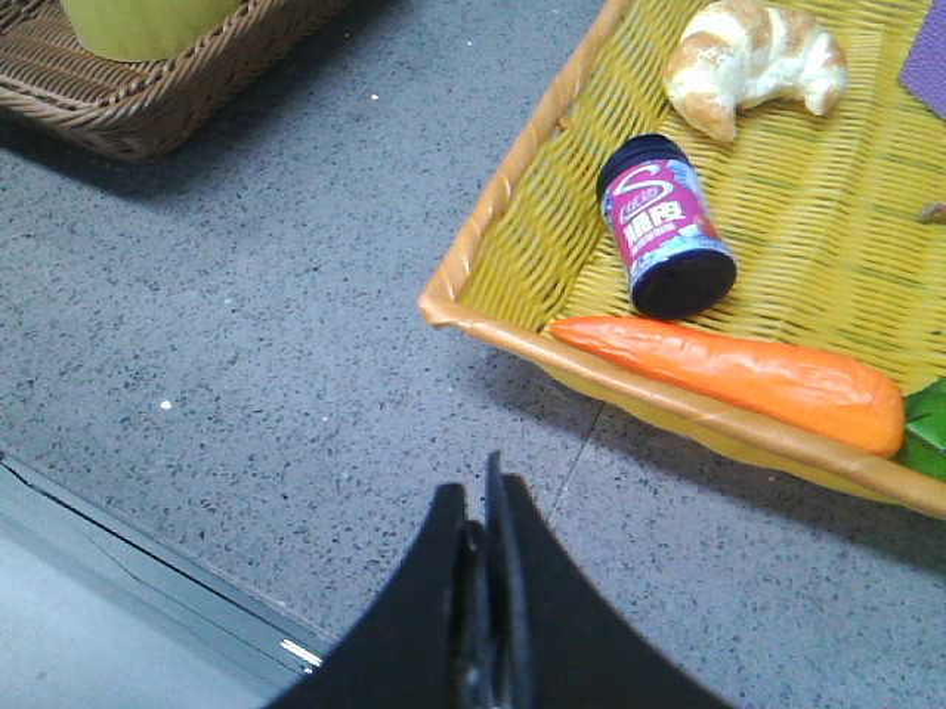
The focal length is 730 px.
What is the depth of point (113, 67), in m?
0.473
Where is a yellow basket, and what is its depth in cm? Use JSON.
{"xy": [816, 198], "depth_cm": 39.7}
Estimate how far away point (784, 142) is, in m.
0.425
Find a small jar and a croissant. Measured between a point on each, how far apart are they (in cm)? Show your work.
Small jar: at (682, 266), depth ≈ 31.6 cm
Croissant: at (744, 52), depth ≈ 40.5 cm
Difference across the image ≈ 14.0 cm
Depth difference = 40.5 − 31.6 = 8.9 cm
Total distance = √(difference across the image² + depth difference²) = √(14.0² + 8.9²) = 16.6 cm
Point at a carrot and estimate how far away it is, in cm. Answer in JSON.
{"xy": [822, 392], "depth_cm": 27.9}
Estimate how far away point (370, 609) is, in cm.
7.8
